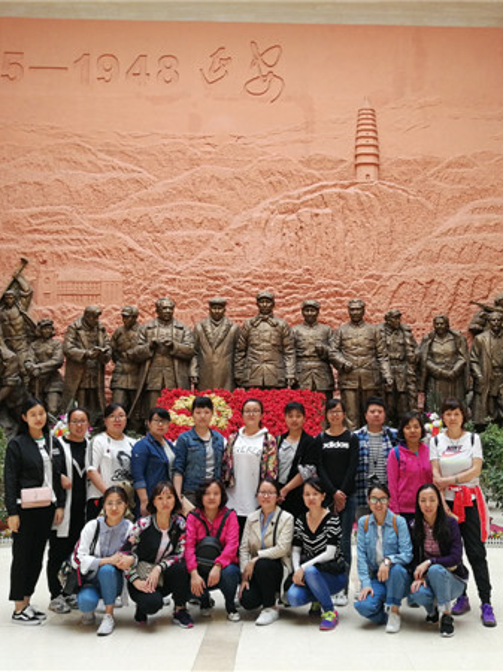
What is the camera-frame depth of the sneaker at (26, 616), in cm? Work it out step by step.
Edge pixels: (11, 615), (45, 616)
Actual span across the view ≈ 24.9 cm
Span in the image = √((45 − 11)² + (616 − 615)²) = 34 px
Focal length ≈ 700 px
Distance from the camera = focal length × actual span / span in the image = 700 × 24.9 / 34 = 512.6 cm
